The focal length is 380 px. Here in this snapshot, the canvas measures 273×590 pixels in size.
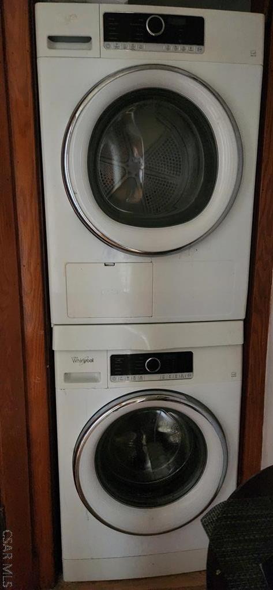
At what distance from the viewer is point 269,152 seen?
43.2 inches

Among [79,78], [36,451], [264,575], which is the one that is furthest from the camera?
[36,451]

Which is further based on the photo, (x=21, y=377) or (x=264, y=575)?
(x=21, y=377)

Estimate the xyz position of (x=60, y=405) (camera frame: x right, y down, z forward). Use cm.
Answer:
(-22, 33, 113)

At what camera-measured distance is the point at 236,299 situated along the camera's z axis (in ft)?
3.75

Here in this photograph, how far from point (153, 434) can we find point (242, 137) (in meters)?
0.95

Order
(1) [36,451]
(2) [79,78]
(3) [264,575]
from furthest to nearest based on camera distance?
(1) [36,451] → (2) [79,78] → (3) [264,575]

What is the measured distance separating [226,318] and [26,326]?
0.59m

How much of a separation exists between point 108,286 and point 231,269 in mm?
364

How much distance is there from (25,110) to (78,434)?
92 centimetres

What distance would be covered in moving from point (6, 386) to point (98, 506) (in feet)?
1.49

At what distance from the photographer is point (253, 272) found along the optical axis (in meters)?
1.17

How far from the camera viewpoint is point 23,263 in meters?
1.08

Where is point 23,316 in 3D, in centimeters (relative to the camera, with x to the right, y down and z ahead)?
(-32, 6, 110)

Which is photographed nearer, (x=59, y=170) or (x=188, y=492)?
(x=59, y=170)

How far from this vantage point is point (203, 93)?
1.00 metres

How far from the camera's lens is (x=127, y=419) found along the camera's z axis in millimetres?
1221

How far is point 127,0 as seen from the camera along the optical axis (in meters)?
1.15

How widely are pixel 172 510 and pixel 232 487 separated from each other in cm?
21

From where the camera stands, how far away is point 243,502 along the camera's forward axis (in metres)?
0.63

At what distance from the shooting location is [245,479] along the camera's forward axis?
126cm

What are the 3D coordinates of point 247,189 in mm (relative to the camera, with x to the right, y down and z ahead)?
(314, -298, 1089)

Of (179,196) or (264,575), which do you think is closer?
(264,575)
